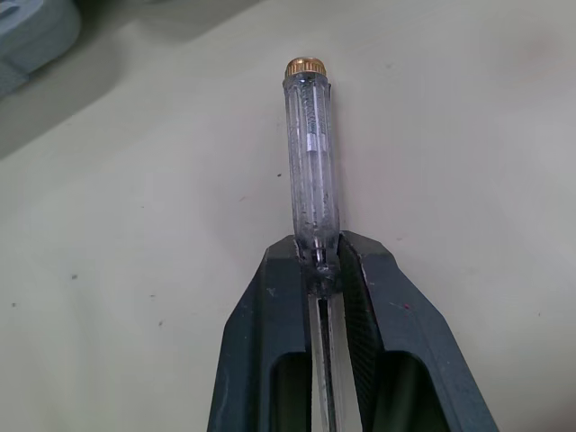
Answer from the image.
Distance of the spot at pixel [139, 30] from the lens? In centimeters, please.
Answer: 13.1 centimeters from the camera.
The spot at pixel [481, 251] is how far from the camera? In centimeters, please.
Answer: Estimated at 9.6 centimeters.
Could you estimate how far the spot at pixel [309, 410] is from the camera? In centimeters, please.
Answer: Maybe 6.2 centimeters.
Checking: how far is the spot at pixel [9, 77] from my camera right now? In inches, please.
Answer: It's 4.8 inches away.
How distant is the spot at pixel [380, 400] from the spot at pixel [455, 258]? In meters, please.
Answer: I'd say 0.050 meters.
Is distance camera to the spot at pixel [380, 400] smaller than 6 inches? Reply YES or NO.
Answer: YES
